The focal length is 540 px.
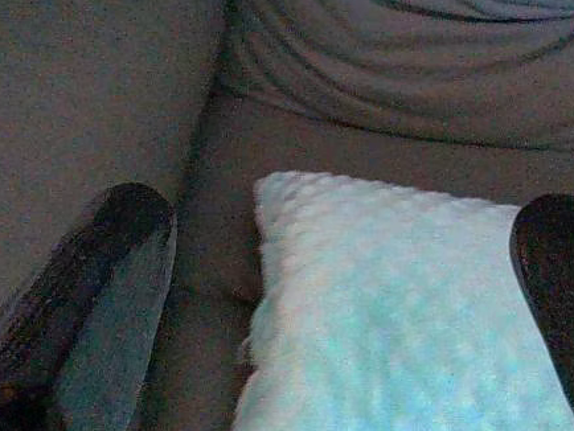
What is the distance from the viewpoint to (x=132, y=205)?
0.300ft

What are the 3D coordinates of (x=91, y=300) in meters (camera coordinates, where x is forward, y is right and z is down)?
(0.069, -0.024, 0.011)

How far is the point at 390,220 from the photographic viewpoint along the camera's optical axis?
35.0 cm

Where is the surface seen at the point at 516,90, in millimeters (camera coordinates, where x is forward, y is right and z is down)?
(583, 257, -139)

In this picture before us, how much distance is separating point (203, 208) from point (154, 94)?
107 millimetres

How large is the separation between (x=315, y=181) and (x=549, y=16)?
36.2 centimetres

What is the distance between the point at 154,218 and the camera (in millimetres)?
92

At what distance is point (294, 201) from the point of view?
14.49 inches

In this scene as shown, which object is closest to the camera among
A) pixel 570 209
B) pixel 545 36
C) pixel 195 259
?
pixel 570 209

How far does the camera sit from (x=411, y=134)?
58.5 cm

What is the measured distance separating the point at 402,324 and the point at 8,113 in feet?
0.814

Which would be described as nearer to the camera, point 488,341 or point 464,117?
point 488,341

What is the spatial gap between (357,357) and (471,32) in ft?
1.317

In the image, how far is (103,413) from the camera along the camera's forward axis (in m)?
0.074

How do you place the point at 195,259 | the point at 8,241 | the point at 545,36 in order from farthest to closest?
the point at 545,36, the point at 195,259, the point at 8,241

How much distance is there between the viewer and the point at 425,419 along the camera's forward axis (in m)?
0.274

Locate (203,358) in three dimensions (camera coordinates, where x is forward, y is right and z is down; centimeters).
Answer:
(35.5, -5.3, 9.2)

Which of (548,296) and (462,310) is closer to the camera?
(548,296)

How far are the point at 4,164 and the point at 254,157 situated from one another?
252mm

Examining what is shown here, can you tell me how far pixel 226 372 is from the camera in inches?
13.69

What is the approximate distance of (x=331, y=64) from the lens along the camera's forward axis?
542 mm

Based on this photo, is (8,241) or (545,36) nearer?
(8,241)

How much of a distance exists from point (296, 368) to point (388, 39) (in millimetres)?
370
